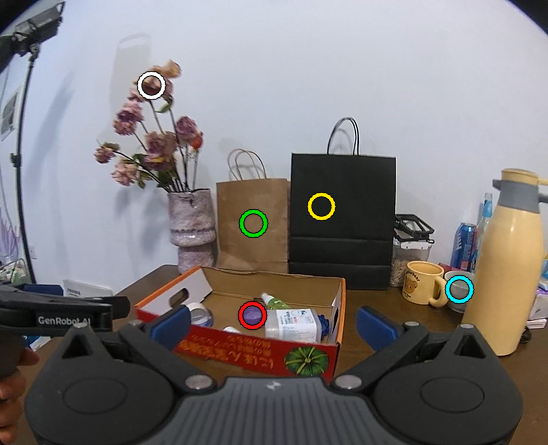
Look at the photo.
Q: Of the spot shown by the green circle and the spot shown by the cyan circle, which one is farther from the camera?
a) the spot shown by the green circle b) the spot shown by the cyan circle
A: a
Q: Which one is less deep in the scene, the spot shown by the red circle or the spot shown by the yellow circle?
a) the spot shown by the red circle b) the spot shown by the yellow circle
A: a
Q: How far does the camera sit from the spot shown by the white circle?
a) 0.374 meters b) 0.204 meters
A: a
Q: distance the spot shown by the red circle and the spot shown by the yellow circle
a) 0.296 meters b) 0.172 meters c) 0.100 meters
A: a
